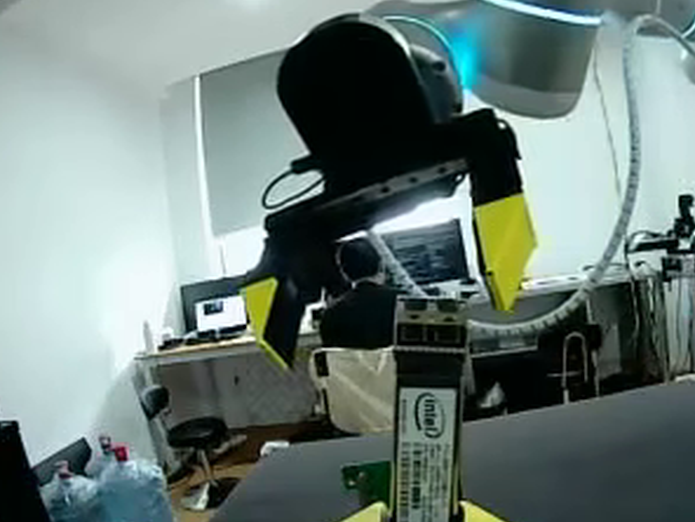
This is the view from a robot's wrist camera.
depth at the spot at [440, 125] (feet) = 0.8
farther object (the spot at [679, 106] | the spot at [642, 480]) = spot at [679, 106]
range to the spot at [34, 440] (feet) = 5.8
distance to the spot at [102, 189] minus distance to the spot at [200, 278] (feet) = -2.4
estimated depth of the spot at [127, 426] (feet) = 8.0
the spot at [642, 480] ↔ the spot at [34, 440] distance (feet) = 7.4
